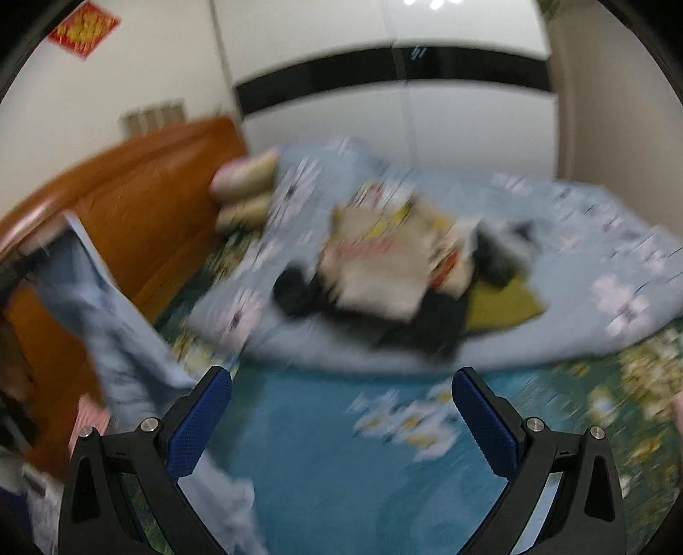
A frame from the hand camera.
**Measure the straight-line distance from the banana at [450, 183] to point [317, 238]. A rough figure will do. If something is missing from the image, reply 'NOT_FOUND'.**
NOT_FOUND

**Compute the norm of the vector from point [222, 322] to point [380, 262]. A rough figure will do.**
39 cm

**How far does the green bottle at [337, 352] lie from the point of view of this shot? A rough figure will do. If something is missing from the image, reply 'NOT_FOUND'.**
NOT_FOUND

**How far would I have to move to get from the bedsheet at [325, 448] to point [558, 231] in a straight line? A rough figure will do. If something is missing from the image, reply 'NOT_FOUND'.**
100 cm

